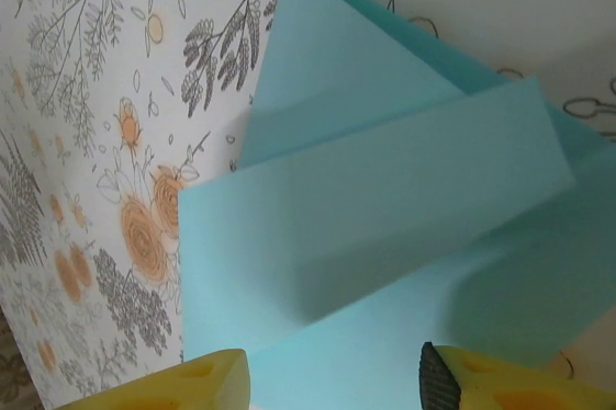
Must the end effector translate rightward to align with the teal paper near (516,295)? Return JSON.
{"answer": true}
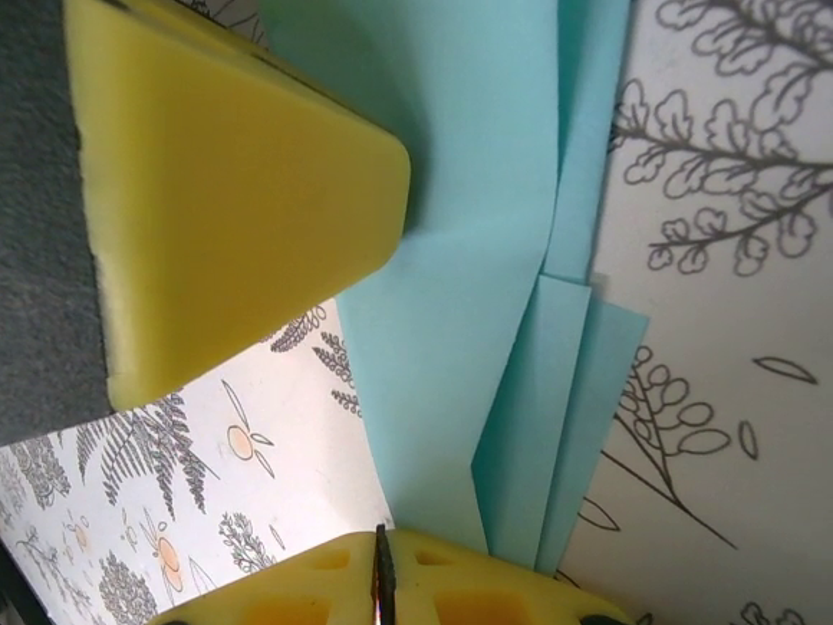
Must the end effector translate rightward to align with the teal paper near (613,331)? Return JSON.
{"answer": true}
